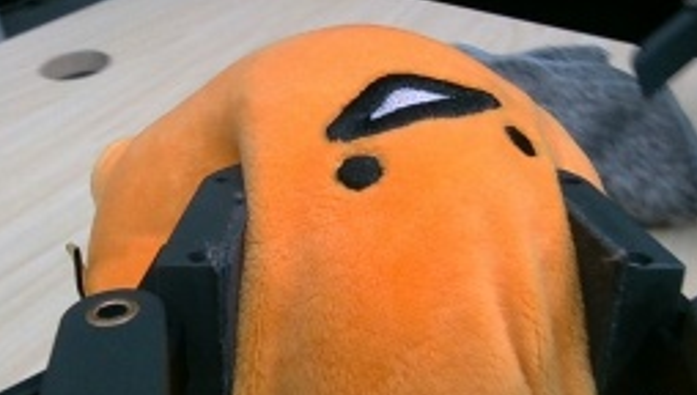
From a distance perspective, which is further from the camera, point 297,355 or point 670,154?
point 670,154

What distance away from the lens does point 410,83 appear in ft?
0.316

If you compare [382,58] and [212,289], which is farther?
[382,58]

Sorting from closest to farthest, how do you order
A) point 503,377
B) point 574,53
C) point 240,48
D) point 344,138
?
1. point 503,377
2. point 344,138
3. point 574,53
4. point 240,48

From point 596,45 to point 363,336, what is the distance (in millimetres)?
451

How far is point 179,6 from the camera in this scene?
518 mm

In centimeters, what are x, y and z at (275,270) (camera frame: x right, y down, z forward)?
(-0.9, 0.9, 7.7)

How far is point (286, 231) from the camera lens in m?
0.079

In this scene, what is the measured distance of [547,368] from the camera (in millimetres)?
70

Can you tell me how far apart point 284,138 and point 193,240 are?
0.89 inches

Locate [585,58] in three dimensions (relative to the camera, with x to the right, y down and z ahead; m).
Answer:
(0.160, -0.094, 0.400)

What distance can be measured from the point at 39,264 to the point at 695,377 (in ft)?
0.911

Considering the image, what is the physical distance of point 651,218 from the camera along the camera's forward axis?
0.938 feet

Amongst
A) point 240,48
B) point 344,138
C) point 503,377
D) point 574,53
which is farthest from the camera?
point 240,48

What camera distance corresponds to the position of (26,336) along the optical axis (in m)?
0.244

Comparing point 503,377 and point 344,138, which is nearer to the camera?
point 503,377

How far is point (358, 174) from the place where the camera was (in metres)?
0.083

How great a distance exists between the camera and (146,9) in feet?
1.687

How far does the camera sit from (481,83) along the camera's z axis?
100 millimetres

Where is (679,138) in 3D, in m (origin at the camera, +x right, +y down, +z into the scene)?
(0.168, -0.030, 0.303)

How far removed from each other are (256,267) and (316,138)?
22 millimetres

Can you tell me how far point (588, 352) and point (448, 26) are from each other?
0.442 m
